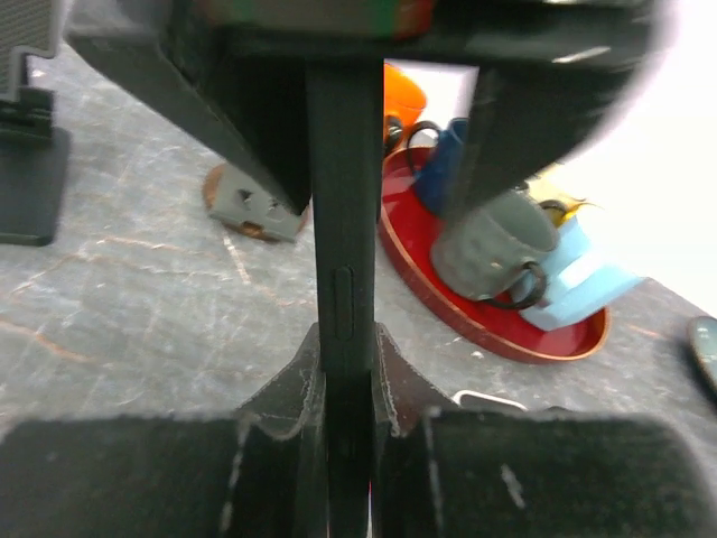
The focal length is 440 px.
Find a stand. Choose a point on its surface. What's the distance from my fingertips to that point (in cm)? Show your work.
Where the fingertips would meet: at (350, 331), depth ≈ 14.9 cm
Stand: at (34, 146), depth ≈ 31.3 cm
Ahead = object depth - fingertip depth = 31.3 - 14.9 = 16.4 cm
Right of the fingertips ≈ -23.1 cm
Down from the fingertips ≈ -11.0 cm
Total distance = sqrt(ahead^2 + right^2 + down^2) = sqrt(16.4^2 + (-23.1)^2 + (-11.0)^2) = 30.4 cm
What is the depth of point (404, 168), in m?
0.51
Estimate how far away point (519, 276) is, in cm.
39.1
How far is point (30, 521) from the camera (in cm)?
2.9
